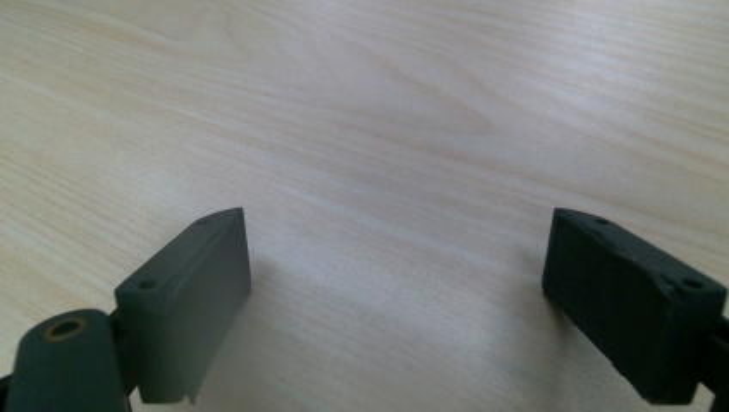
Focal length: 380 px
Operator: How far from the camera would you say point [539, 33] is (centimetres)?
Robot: 15.6 cm.
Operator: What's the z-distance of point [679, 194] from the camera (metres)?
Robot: 0.120 m.
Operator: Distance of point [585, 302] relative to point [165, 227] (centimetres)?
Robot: 11.3 cm.
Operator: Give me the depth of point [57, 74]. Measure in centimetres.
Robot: 14.3 cm.
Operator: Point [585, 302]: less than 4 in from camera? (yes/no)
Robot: Yes.
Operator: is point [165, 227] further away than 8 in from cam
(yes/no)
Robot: No.
